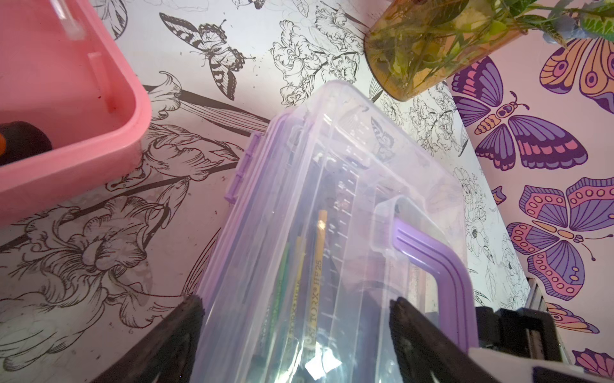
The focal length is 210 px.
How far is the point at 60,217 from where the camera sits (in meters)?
0.140

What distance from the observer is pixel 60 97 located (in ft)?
0.502

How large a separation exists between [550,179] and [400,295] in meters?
0.517

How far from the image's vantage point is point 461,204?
1.089 feet

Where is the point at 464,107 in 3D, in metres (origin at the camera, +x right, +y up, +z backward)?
(0.435, 0.195, -0.558)

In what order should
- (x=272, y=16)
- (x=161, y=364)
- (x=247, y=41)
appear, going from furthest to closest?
(x=272, y=16) → (x=247, y=41) → (x=161, y=364)

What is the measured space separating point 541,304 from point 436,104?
514mm

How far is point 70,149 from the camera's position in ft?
0.315

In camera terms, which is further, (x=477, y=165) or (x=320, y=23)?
(x=477, y=165)

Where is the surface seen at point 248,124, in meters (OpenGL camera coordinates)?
(-0.051, 0.062, -0.227)

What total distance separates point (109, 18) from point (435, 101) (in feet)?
1.844

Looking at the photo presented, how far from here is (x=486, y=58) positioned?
19.90 inches

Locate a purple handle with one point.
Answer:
[441,265]

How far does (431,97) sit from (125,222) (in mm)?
575

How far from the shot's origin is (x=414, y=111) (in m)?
0.426

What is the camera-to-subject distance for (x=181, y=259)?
0.169 m

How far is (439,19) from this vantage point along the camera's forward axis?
0.969ft

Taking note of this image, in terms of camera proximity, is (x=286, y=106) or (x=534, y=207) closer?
(x=286, y=106)
